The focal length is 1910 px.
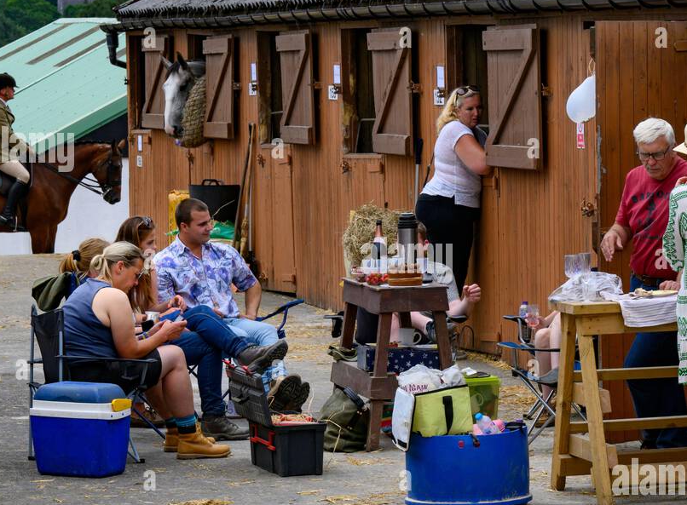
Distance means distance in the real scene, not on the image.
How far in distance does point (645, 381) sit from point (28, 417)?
3.98 meters

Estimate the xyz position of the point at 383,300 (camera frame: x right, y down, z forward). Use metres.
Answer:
(0.23, 0.27, 10.78)

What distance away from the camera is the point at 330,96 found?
17.6 meters

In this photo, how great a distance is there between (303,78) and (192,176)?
4382 mm

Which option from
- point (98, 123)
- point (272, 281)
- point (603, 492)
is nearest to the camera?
point (603, 492)

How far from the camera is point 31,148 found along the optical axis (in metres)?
25.6

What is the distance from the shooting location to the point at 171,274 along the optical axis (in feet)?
36.7

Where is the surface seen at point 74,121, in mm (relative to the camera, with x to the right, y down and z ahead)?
(-5135, -2506, 36825)

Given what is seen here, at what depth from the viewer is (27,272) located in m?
21.9

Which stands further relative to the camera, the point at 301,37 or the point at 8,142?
the point at 8,142

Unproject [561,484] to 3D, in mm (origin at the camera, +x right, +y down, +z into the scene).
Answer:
(1072, 1142, 9374)

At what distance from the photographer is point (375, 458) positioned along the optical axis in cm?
1053

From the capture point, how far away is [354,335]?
12065 millimetres

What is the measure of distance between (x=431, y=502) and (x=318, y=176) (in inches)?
375

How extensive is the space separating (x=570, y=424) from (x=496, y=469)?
2.64 feet

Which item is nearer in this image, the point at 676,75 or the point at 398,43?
the point at 676,75

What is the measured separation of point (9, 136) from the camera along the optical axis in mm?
24431

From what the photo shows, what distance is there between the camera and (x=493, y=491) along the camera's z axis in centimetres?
877

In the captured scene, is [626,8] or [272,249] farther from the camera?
[272,249]

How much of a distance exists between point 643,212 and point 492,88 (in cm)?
448

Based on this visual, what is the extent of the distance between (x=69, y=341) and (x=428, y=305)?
2.04 m

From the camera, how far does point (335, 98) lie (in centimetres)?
1747

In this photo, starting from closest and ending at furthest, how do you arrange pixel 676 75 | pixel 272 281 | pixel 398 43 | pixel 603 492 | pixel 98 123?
pixel 603 492 → pixel 676 75 → pixel 398 43 → pixel 272 281 → pixel 98 123
